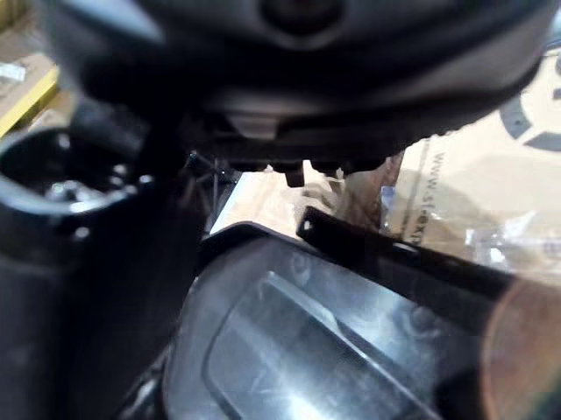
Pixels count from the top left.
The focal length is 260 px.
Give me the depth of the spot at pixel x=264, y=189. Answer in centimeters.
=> I'd say 26.3 cm.
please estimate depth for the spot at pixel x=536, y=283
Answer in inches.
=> Roughly 3.3 in.
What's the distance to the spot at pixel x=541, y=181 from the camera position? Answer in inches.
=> About 5.0 in from the camera.
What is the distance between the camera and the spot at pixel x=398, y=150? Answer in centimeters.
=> The spot at pixel x=398, y=150 sits about 7.0 cm away.
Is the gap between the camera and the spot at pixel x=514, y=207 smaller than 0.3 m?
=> Yes.
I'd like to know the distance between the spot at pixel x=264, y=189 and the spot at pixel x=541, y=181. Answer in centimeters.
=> Straight line: 19.9 cm.
